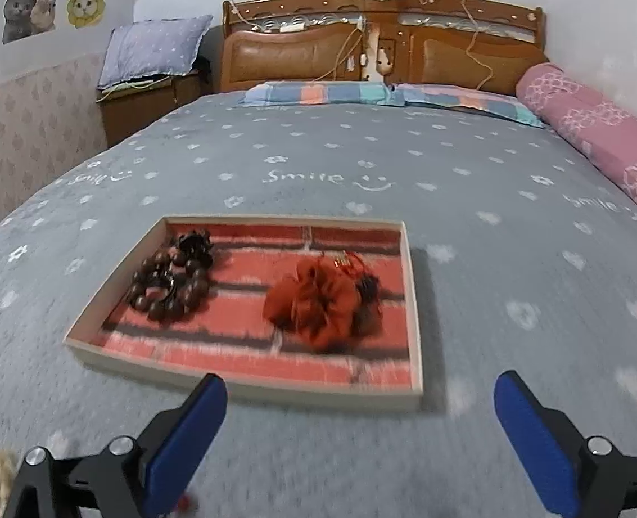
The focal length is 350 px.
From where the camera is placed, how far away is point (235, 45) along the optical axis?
163.5 centimetres

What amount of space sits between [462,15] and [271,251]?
179.1cm

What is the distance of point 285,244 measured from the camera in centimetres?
43.8

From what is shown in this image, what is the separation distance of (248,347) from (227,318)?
1.79 inches

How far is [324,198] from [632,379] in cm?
49.4

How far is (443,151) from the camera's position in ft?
2.548

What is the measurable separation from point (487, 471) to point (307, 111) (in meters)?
1.219

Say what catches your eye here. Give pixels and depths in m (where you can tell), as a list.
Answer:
- tray (391, 300): 0.346 m
- bed (555, 266): 0.379 m
- bead bracelet (170, 291)

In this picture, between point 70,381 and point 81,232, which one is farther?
point 81,232

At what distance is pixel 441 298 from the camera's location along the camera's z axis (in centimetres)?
34.7

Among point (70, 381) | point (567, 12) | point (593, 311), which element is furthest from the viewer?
point (567, 12)

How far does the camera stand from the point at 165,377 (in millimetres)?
255

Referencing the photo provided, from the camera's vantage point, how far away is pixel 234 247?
1.438 ft

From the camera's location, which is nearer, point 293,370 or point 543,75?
point 293,370

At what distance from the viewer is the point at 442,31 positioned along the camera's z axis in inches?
56.47

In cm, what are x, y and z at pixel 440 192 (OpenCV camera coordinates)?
(21.0, -11.8, 57.1)

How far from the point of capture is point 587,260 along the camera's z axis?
38.5 centimetres

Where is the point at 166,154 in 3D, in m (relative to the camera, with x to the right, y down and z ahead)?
(-0.415, -0.282, 0.845)
